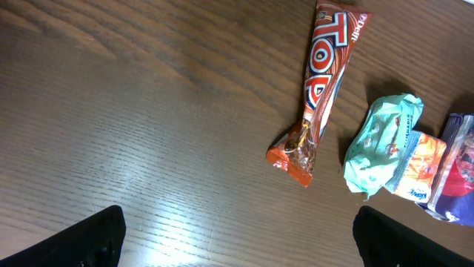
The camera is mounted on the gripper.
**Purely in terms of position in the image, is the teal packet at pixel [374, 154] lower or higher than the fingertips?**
Higher.

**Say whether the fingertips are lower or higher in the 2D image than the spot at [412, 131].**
Lower.

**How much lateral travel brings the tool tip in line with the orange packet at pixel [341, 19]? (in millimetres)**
Right: 93 millimetres.

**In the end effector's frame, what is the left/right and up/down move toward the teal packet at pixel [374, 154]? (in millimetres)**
Right: 137 millimetres; down: 53 millimetres.

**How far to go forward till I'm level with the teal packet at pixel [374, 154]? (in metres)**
Roughly 0.138 metres.

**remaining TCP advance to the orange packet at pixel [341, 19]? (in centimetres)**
Roughly 16.8 centimetres.

